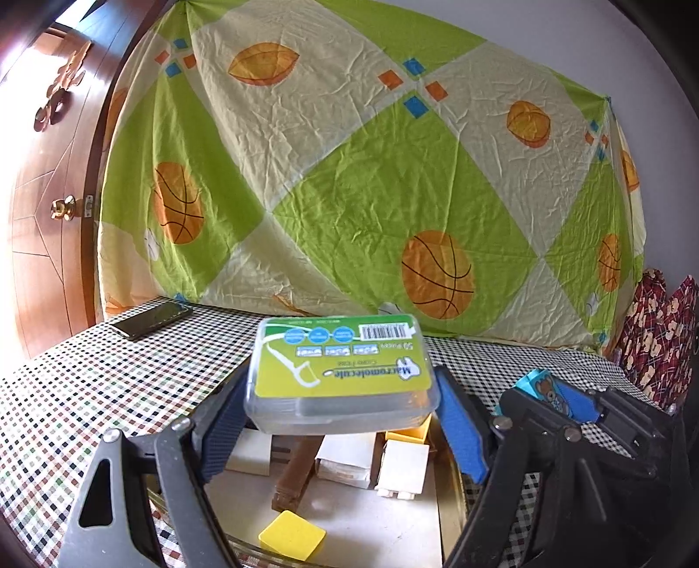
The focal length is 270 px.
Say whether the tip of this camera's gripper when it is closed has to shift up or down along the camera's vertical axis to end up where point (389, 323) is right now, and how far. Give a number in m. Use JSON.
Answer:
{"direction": "up", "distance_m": 0.024}

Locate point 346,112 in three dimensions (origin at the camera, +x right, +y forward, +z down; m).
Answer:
(0.007, 0.380, -0.322)

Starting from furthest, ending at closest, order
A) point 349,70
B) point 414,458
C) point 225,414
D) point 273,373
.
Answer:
point 349,70 > point 414,458 > point 273,373 > point 225,414

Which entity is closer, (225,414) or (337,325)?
(225,414)

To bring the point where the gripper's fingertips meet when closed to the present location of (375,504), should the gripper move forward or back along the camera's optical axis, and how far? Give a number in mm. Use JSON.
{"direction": "forward", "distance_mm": 22}

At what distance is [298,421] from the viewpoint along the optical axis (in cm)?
9.1

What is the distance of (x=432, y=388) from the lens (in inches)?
3.81

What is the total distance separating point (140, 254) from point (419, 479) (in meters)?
0.627

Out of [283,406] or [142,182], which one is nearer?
[283,406]

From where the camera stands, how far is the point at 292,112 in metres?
0.377

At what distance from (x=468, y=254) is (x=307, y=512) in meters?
0.458

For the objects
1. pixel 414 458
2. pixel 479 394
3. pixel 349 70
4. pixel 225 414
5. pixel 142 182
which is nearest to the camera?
pixel 225 414

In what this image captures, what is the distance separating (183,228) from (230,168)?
0.474 ft

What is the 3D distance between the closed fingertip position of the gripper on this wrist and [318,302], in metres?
0.375

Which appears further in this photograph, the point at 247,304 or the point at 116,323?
the point at 247,304

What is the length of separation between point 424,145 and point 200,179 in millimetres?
411

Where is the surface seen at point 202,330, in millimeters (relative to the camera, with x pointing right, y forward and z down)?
(-228, 395, 52)

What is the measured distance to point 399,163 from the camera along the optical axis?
0.405 m

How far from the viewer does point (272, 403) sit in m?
0.092

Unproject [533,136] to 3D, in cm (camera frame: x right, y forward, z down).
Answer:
(41.0, 37.9, -34.8)

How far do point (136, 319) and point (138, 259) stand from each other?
0.599 ft

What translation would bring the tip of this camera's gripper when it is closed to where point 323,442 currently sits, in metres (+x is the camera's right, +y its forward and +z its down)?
(-0.014, 0.053, 0.075)

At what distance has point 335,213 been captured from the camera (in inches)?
16.94

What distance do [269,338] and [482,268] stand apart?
17.98 inches

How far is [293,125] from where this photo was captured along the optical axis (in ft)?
1.262

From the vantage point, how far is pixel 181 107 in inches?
14.21

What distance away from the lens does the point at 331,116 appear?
38.1 cm
